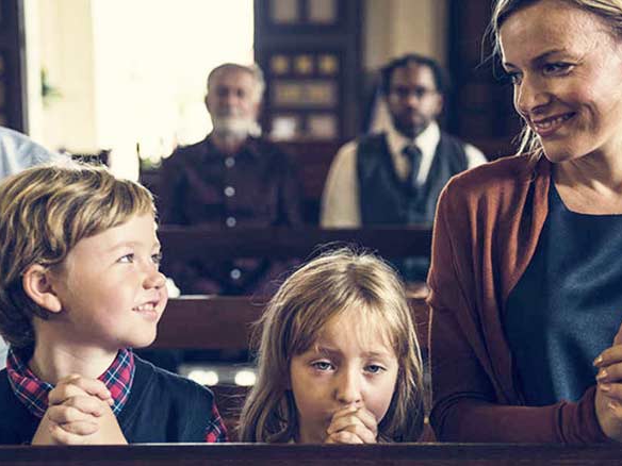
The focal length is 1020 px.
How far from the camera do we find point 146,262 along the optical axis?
1465 mm

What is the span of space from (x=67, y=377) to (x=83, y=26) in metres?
10.3

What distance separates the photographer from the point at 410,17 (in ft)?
33.3

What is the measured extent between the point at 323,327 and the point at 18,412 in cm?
46

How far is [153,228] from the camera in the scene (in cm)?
150

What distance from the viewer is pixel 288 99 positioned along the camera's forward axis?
10280 millimetres

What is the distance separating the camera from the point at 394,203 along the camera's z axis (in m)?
3.99

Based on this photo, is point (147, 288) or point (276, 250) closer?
point (147, 288)

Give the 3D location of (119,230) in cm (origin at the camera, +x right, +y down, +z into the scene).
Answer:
(-27, 0, 146)

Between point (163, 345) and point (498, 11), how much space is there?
1.21m

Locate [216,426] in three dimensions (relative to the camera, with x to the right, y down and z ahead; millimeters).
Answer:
(-143, 293, 1545)

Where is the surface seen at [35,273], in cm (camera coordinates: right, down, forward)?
(-39, 6, 145)

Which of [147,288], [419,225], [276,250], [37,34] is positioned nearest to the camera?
[147,288]

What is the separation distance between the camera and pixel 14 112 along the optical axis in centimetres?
424

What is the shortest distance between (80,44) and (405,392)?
33.3ft

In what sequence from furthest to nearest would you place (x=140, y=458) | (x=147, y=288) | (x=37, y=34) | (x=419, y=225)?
(x=37, y=34)
(x=419, y=225)
(x=147, y=288)
(x=140, y=458)

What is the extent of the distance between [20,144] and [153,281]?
2.02 feet

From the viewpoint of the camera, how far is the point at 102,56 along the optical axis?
444 inches

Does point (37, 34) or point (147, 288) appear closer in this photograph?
point (147, 288)

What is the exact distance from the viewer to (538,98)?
1.36 metres

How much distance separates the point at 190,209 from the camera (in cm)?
404

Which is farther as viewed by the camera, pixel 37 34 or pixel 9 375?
pixel 37 34

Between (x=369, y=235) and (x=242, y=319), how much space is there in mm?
999
